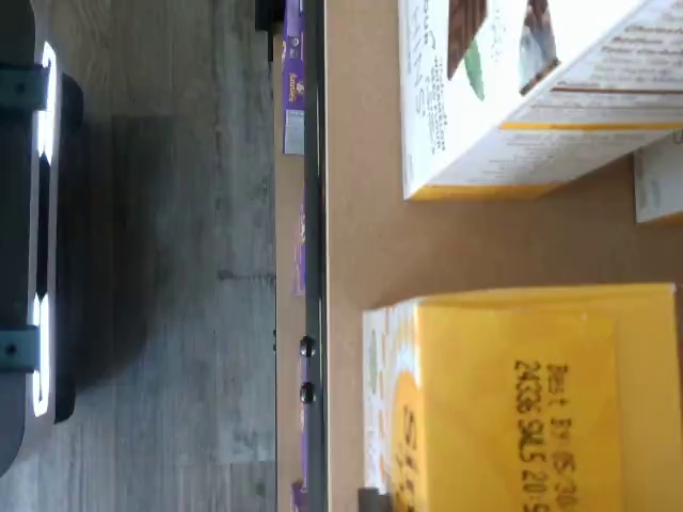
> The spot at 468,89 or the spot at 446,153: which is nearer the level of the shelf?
It's the spot at 446,153.
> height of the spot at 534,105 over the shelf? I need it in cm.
It's 11.1 centimetres up.
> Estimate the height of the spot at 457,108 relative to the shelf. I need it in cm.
Its height is 7.5 centimetres.
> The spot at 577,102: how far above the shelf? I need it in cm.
It's 11.3 centimetres up.
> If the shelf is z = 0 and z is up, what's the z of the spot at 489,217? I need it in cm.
Its height is 0.0 centimetres.
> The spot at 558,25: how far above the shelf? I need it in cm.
It's 13.4 centimetres up.
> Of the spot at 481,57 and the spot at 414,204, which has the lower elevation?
The spot at 414,204 is lower.
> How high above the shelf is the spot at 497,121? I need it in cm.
It's 9.9 centimetres up.
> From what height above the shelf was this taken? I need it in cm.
It's 24.1 centimetres up.
